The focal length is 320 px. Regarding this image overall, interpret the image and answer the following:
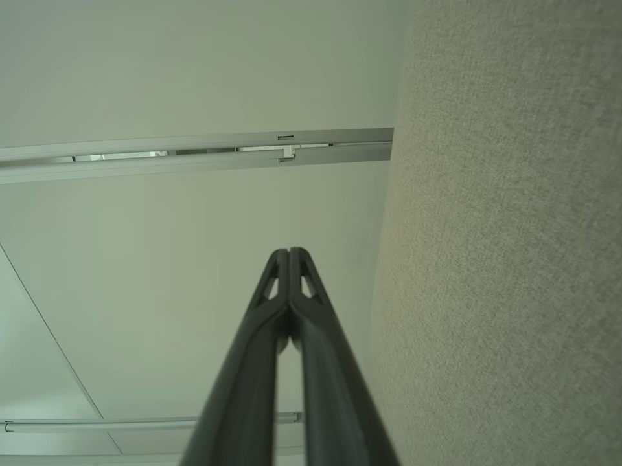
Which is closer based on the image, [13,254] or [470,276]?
[470,276]

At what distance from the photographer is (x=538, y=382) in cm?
17.3

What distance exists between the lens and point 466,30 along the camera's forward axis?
219mm

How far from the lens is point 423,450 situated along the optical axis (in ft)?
1.007

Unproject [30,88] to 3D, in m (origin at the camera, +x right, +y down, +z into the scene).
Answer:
(-0.474, -0.245, 0.482)

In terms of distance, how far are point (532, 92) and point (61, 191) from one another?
72.5cm

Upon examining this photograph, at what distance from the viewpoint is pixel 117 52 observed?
476 mm

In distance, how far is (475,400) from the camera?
22.5cm

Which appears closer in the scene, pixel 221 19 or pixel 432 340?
pixel 432 340

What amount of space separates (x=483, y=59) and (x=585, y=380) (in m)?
0.181

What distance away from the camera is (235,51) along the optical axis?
0.498 meters

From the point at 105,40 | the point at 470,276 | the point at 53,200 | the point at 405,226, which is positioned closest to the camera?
the point at 470,276

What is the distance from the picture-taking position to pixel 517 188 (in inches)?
7.07

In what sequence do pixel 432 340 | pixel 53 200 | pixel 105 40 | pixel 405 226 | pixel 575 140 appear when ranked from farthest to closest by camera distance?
pixel 53 200 → pixel 105 40 → pixel 405 226 → pixel 432 340 → pixel 575 140

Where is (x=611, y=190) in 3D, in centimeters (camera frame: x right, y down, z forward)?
(11.7, -1.7, 13.2)

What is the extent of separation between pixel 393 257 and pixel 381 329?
113 millimetres

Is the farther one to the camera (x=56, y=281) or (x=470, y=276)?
(x=56, y=281)

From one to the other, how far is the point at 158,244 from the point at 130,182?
0.138 meters

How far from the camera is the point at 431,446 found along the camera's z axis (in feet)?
0.961

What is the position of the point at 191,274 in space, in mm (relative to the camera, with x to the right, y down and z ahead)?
(-265, 92, 691)

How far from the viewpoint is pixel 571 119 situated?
0.147 m

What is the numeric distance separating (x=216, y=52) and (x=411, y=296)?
46.4 cm

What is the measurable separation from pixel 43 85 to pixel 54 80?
0.90 inches
